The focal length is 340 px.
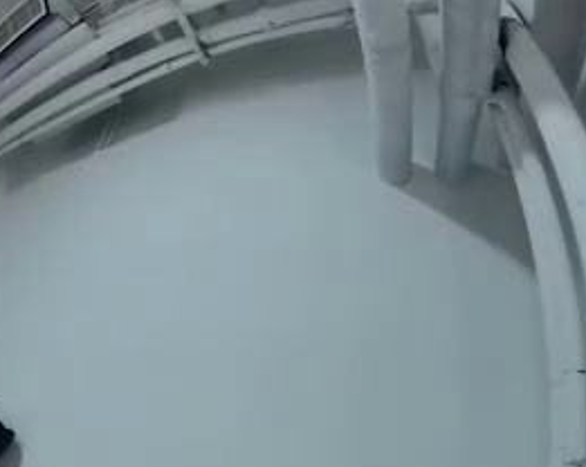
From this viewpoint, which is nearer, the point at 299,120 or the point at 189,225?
the point at 189,225

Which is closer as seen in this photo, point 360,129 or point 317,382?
point 317,382

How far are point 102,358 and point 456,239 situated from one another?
1.374 meters

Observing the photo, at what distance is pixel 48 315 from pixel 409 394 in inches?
63.01

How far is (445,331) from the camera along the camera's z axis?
96.2cm

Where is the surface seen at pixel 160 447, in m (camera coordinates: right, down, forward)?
(-0.430, 0.699, 0.912)

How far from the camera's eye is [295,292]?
1.126 metres

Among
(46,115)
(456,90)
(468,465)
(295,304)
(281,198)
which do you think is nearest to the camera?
(468,465)

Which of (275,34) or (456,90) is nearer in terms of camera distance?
(456,90)

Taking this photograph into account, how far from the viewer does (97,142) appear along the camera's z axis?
1.997m

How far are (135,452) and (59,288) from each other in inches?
37.62

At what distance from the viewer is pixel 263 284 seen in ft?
3.837

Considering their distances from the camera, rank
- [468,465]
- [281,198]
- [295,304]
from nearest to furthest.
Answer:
1. [468,465]
2. [295,304]
3. [281,198]

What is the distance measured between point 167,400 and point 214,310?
0.363 meters

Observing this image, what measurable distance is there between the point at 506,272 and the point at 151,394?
1.245m

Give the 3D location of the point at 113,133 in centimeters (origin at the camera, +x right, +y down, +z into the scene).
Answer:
(-106.1, -67.4, 198.7)

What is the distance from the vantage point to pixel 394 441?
81.7 cm

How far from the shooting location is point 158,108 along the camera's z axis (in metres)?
1.963

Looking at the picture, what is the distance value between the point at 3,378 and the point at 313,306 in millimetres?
1604

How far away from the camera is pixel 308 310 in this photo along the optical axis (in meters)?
1.081

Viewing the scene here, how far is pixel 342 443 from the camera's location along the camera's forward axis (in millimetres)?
837

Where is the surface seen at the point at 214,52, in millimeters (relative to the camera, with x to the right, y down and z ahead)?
(-331, -868, 1603)

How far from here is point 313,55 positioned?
6.022 ft
